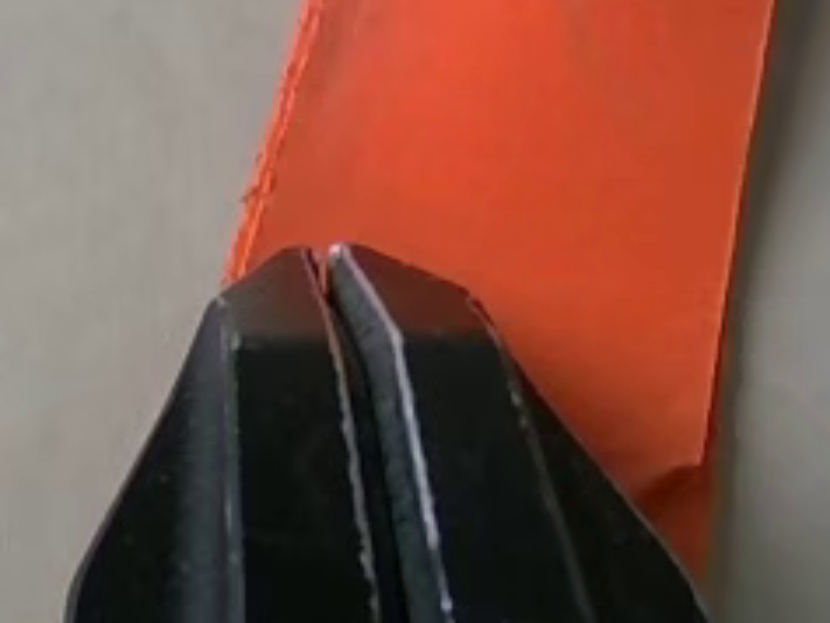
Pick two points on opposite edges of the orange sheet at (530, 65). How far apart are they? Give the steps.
True size ≈ 3.7 cm
Edge pixels: (298, 37), (757, 93)
Apparent size = √((757 - 298)² + (93 - 37)²) = 462 px
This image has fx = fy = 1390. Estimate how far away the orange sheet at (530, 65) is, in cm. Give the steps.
Distance from the camera = focal length × true size / apparent size = 1390 × 3.7 / 462 = 11.1 cm
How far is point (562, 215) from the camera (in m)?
0.106
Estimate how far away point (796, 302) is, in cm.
10.3
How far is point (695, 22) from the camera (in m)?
0.113
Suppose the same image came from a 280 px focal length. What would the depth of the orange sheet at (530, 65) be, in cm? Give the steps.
Distance from the camera = focal length × true size / apparent size = 280 × 3.7 / 462 = 2.2 cm
